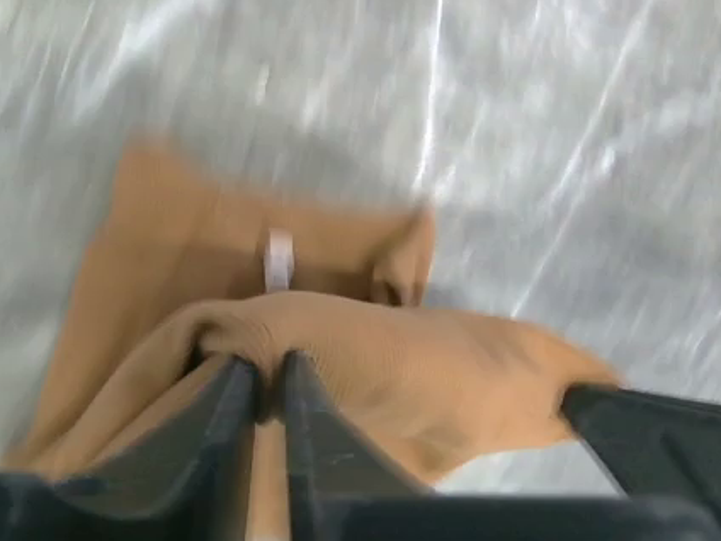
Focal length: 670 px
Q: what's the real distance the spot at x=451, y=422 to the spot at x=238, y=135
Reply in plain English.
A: Measured in 3D, the distance from the spot at x=451, y=422 to the spot at x=238, y=135 is 13.6 centimetres.
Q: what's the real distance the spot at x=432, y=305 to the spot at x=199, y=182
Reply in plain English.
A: Measured in 3D, the distance from the spot at x=432, y=305 to the spot at x=199, y=182 is 15.0 centimetres.
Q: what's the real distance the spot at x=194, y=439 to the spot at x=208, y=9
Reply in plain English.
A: Measured in 3D, the distance from the spot at x=194, y=439 to the spot at x=208, y=9 is 19.5 centimetres.
